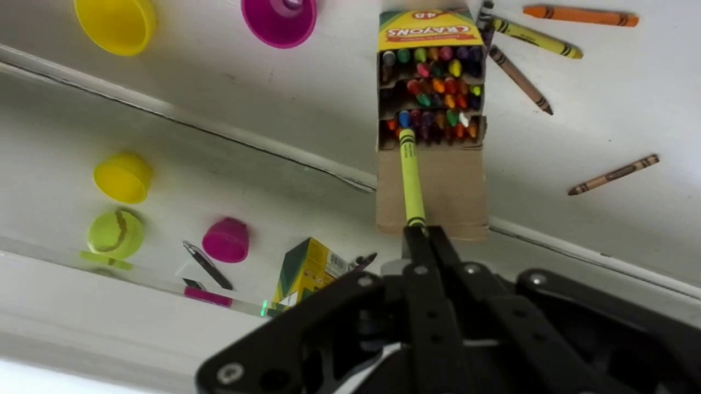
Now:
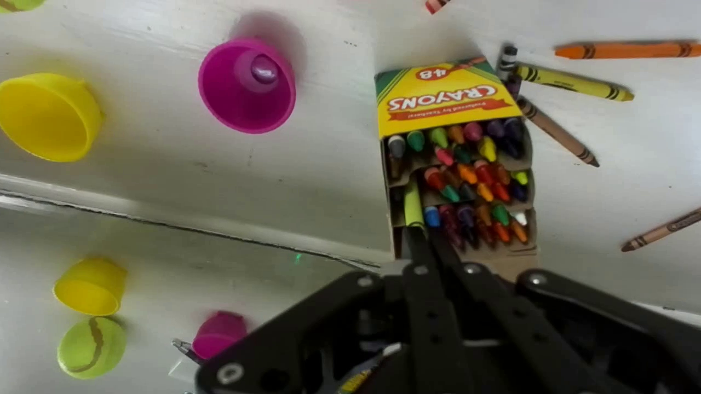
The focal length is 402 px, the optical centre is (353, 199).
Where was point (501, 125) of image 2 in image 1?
[467, 50]
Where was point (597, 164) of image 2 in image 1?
[551, 112]
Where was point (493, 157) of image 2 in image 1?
[458, 74]
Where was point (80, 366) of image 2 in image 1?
[105, 247]
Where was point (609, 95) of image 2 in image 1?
[563, 52]
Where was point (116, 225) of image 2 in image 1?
[152, 123]
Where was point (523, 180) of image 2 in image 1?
[477, 92]
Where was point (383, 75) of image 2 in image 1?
[386, 13]
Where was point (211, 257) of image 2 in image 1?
[227, 163]
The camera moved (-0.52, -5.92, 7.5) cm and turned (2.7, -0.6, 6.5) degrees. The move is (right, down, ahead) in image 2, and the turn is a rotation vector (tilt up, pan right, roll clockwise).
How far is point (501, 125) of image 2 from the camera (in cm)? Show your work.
Match in image 1: (467, 50)
Lens distortion: small
Without the rotation = (467, 50) rotated by (-2.7, 0.6, -6.5) degrees = (453, 59)
Disparity in y = 59 - 125 = -66 px
Pixels from centre = 59 - 199 = -140 px
Depth = (focal length · move down - pixels from centre · move ahead) / disparity = (402 · (-5.92) - (-140) · 7.5) / (-66) = (-2379.84 - (-1050)) / (-66) = -1329.84 / (-66) = 20.1 cm
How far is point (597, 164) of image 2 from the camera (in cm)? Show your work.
Match in image 1: (551, 112)
Lens distortion: small
Without the rotation = (551, 112) rotated by (-2.7, 0.6, -6.5) degrees = (544, 109)
Disparity in y = 109 - 164 = -55 px
Pixels from centre = 109 - 199 = -90 px
Depth = (focal length · move down - pixels from centre · move ahead) / disparity = (402 · (-5.92) - (-90) · 7.5) / (-55) = (-2379.84 - (-675)) / (-55) = -1704.84 / (-55) = 31.0 cm
